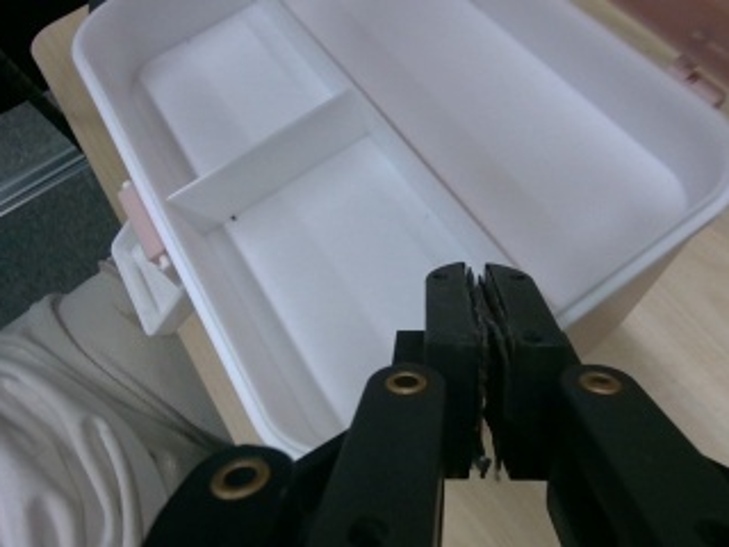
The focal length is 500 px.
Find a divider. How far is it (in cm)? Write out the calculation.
Position in the image: (269, 160)
Opposite edges: (193, 210), (356, 111)
Apparent size = √((356 - 193)² + (210 - 111)²) = 191 px
Real size ≈ 6.9 cm
Depth = focal length · real size / apparent size = 500 · 6.9 / 191 = 18.1 cm
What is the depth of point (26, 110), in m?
1.214
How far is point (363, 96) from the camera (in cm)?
18.2
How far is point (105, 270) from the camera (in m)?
0.391
